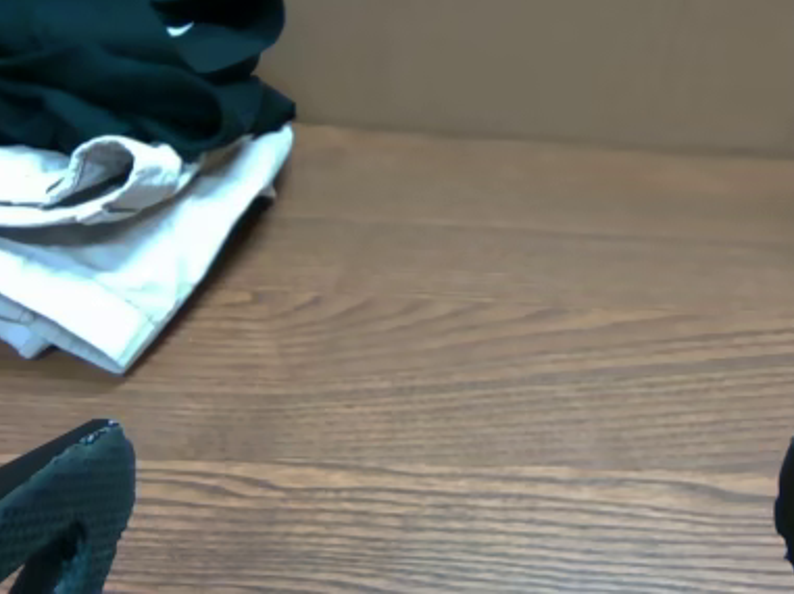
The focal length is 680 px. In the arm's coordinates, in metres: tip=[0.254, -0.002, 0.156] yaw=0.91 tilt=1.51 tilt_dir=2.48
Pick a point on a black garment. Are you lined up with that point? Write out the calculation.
Black garment: at (71, 71)
Where the gripper would land if lowered straight down: below the picture
Gap right in the picture ~ -0.191 m
Gap up in the picture ~ 0.263 m
Picture right, in the arm's axes = (cos(yaw), sin(yaw)) = (cos(0.91), sin(0.91)) = (0.614, 0.790)
Picture up, in the arm's axes = (-sin(yaw), cos(yaw)) = (-0.790, 0.614)
Move = gap right * picture right + gap up * picture up = -0.191 * (0.614, 0.790) + 0.263 * (-0.790, 0.614) = (-0.325, 0.011) m
Goal = tip + move = (0.254, -0.002) + (-0.325, 0.011) = (-0.071, 0.009) m
Distance to move = sqrt((-0.325)**2 + 0.011**2) = 0.325 m
Lined up (within 0.02 m)? 0.325 >= 0.02, so no
